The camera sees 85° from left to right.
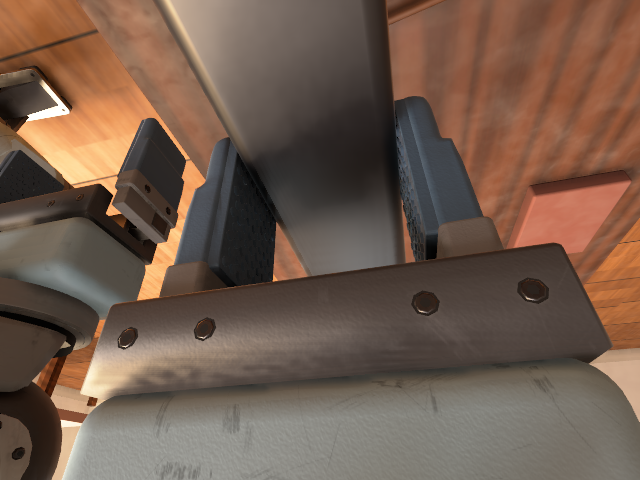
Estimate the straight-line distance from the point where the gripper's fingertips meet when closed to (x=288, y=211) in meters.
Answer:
0.023

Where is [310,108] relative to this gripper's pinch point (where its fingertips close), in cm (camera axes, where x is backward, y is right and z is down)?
(3.5, -0.5, -0.6)

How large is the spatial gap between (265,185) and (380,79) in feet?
0.164

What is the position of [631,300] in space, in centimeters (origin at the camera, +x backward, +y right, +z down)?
(-203.9, 182.8, 35.5)

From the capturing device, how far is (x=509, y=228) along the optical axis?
71.3 cm

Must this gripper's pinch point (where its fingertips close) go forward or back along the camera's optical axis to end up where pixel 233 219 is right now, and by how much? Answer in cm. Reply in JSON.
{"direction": "back", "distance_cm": 2.7}

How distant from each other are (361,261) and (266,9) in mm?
107

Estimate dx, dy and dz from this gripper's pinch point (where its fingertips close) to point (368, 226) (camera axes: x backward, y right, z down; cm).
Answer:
(-0.9, 1.7, 2.4)

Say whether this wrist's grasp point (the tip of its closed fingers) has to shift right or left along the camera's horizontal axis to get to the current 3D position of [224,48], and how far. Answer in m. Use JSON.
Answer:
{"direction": "left", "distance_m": 0.024}

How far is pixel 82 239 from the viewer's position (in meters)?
0.165

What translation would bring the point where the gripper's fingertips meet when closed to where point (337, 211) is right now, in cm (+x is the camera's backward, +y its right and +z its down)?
(-0.1, 0.4, 1.9)

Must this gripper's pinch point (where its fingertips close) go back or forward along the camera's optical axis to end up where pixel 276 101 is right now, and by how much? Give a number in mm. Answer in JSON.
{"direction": "back", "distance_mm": 37}

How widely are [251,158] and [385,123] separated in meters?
0.041

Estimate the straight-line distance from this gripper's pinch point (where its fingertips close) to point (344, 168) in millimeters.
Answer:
19

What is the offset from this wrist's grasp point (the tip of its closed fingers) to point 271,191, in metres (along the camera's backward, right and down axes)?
(0.009, -0.019, 0.013)

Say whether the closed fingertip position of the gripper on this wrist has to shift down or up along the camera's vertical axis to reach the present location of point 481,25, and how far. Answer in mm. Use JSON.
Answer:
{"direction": "up", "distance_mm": 213}

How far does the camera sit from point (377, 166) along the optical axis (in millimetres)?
111

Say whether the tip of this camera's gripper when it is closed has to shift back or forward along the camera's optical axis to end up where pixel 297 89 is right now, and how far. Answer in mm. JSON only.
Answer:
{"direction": "back", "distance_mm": 39}

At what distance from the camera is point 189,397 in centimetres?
6.4

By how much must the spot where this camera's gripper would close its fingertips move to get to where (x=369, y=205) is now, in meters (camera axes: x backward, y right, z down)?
(0.001, 0.016, 0.017)
